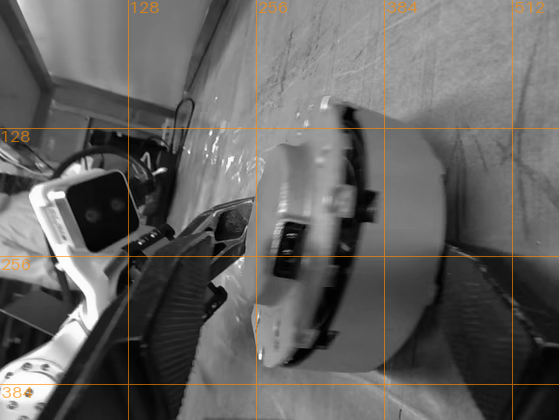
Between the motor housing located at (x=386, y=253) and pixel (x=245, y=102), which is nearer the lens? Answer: the motor housing located at (x=386, y=253)
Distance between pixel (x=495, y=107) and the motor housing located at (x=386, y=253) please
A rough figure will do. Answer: about 0.06 metres
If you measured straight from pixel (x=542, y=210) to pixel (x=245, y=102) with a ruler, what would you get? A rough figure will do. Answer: about 0.33 metres
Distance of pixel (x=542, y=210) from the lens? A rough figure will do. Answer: about 0.08 metres
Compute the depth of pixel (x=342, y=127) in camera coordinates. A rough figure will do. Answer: about 0.10 metres
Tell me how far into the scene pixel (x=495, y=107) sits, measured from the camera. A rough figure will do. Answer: about 0.10 metres
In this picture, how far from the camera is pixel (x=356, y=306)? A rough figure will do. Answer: about 0.09 metres
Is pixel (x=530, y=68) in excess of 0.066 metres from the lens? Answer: yes
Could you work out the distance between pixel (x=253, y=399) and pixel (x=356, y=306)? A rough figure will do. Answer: about 0.16 metres
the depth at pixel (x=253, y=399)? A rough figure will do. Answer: about 0.21 metres
